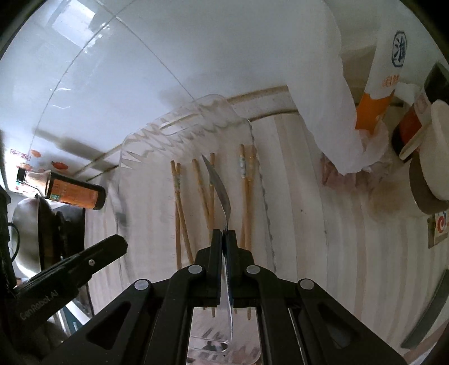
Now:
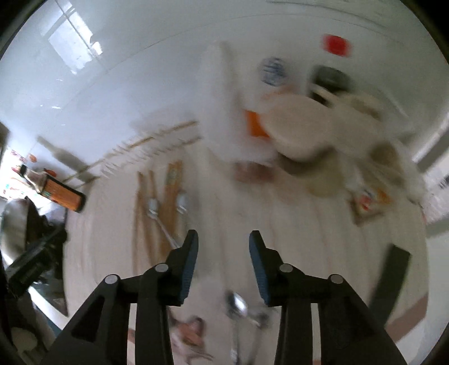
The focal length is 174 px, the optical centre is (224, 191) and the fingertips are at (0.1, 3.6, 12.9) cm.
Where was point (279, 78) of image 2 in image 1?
[401, 59]
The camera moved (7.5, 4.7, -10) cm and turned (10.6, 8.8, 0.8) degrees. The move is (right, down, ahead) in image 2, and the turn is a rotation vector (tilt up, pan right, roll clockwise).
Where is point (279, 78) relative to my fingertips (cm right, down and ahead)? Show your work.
Match in image 1: (401, 59)
Lens distortion: too large to triangulate
Depth ≈ 19.7 cm
Right of the camera ≈ 7.8 cm
Down from the camera ≈ -15.8 cm
Offset = (right, down, depth) - fingertips = (7.8, -15.8, 19.7) - (0.1, 3.6, 12.9) = (7.7, -19.4, 6.8) cm
Between the fingers? no
